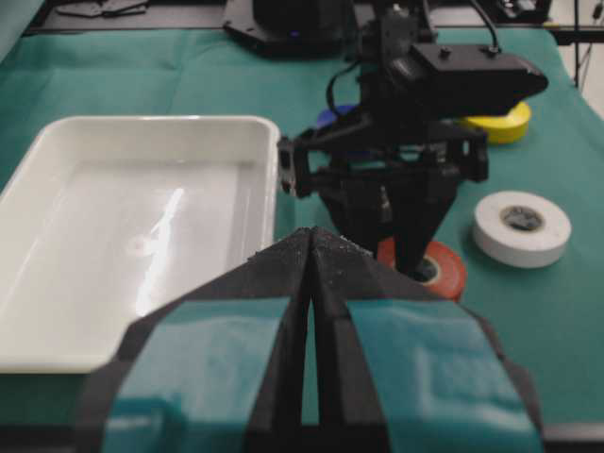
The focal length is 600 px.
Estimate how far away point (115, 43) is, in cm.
74.6
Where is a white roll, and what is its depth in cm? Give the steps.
Location: (521, 228)
Edge pixels: (474, 213), (566, 244)
Size in pixels = sqrt((566 - 474)^2 + (244 - 213)^2) = 97 px
Actual size: about 7.1 cm
Depth = focal length * actual size / size in pixels = 600 * 7.1 / 97 = 43.9 cm
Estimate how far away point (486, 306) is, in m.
0.427
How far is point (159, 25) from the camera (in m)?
0.814
